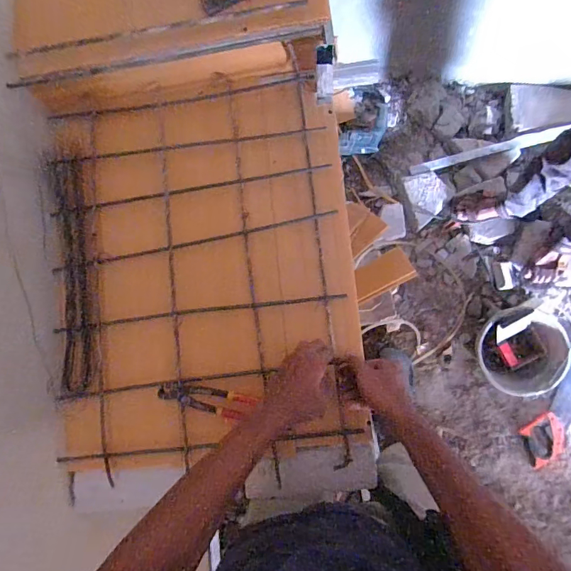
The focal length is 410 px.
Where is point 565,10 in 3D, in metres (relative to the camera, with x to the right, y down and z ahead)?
(0.837, -0.823, 1.231)

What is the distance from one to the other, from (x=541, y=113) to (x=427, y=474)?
1.423 m

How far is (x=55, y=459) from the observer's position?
717mm

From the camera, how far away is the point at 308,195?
0.705m

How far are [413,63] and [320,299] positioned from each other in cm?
125.6

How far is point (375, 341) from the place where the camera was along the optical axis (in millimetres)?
1407

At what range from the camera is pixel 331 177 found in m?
0.700

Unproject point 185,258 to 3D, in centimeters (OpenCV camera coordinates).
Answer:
(-17.6, -4.8, 72.3)

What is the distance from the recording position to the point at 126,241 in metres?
0.733

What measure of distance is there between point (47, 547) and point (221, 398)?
1.213 ft

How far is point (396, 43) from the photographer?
149.4 cm

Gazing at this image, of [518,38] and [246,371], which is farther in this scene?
[518,38]

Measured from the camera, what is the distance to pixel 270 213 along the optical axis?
719mm

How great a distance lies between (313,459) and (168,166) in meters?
0.561

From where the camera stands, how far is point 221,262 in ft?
2.362

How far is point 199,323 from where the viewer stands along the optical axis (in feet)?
2.300

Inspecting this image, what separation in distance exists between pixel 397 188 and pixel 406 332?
0.505 m

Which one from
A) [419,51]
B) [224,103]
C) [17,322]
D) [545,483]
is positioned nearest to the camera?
[17,322]

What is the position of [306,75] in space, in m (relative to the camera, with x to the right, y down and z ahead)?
(0.039, -0.384, 0.753)

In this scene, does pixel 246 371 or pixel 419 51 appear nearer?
pixel 246 371

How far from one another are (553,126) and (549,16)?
12.89 inches

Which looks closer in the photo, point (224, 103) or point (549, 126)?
point (224, 103)

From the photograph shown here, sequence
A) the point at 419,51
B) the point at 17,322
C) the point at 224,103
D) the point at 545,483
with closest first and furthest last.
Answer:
the point at 17,322 < the point at 224,103 < the point at 545,483 < the point at 419,51
